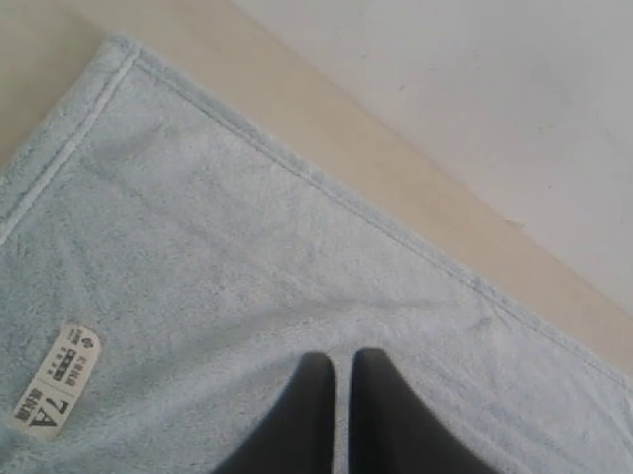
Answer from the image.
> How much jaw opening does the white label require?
0.8 inches.
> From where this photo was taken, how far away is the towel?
15.6 inches.
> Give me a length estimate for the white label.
2.2 inches.
